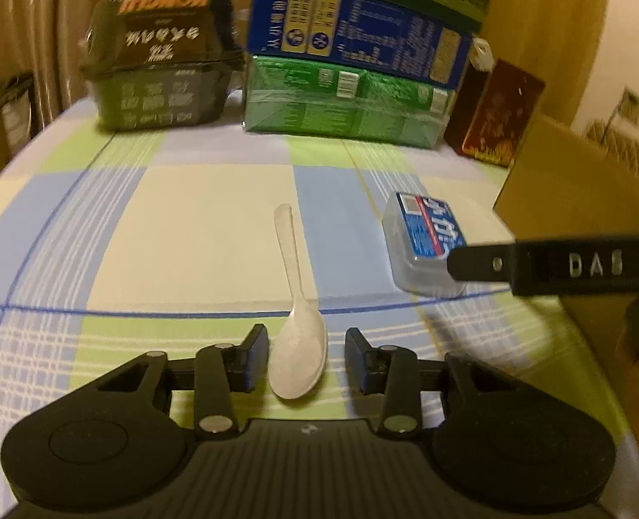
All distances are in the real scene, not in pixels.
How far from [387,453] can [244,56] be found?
1.055ft

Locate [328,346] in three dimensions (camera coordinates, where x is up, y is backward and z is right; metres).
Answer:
(-0.044, -0.158, 0.005)

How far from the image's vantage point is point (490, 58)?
28.9 cm

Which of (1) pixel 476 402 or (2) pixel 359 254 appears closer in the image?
(1) pixel 476 402

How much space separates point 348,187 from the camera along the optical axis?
0.268m

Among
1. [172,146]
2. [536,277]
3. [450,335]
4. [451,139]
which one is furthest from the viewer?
[451,139]

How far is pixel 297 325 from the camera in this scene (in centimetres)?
14.8

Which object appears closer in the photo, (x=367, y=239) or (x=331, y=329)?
(x=331, y=329)

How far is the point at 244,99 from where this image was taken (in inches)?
11.27

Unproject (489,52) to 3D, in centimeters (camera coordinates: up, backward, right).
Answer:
(25.0, -28.3, 20.7)

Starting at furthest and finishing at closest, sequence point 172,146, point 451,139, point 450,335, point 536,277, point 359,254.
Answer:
point 451,139
point 172,146
point 359,254
point 450,335
point 536,277

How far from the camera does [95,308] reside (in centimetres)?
14.2

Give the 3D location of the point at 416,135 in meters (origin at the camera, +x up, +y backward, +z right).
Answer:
(0.149, -0.352, 0.117)

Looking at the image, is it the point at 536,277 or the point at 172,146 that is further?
the point at 172,146

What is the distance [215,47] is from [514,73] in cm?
35.8

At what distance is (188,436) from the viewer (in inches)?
2.19

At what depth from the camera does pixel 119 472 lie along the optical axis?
1.54 inches

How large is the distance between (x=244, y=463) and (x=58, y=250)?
0.662 feet

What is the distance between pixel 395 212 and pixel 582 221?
165 millimetres

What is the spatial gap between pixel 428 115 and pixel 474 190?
0.331 ft

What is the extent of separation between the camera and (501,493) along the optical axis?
0.036 metres

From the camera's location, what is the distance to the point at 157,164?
0.246 meters

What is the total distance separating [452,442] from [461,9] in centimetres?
37.2
